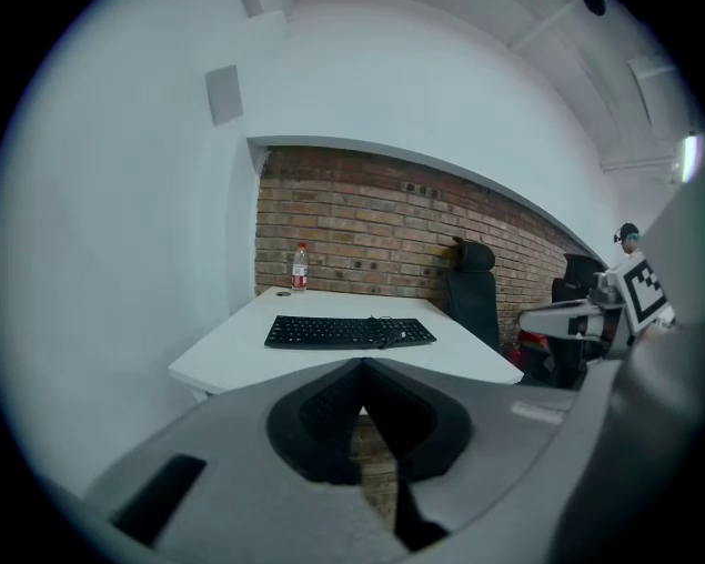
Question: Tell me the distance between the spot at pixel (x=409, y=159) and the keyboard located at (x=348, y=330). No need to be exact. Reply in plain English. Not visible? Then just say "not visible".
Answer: The segment joining the spot at pixel (x=409, y=159) and the keyboard located at (x=348, y=330) has a length of 30 inches.

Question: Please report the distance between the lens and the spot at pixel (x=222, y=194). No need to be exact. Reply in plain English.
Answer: Along the camera's viewing axis, the spot at pixel (x=222, y=194) is 19 inches out.

